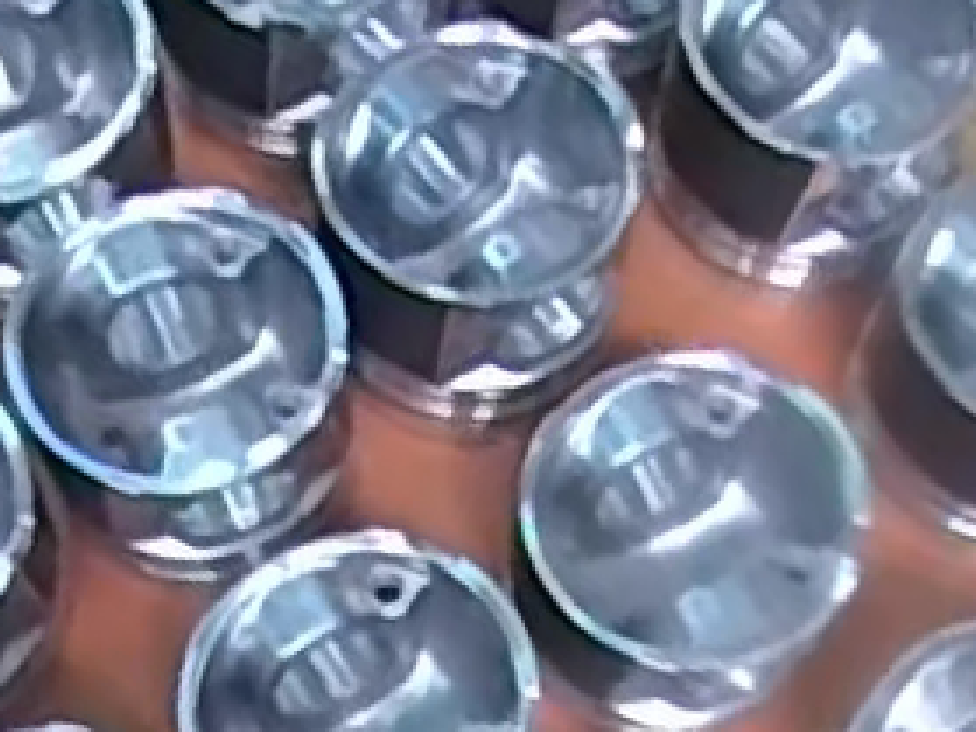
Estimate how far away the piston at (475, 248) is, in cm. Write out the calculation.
Opposite edges: (477, 21), (477, 425)
True size ≈ 12.2 cm
Size in pixels = 425 - 21 = 404 px
Focal length ≈ 2100 px
Distance from the camera = focal length * true size / size in pixels = 2100 * 12.2 / 404 = 63.4 cm
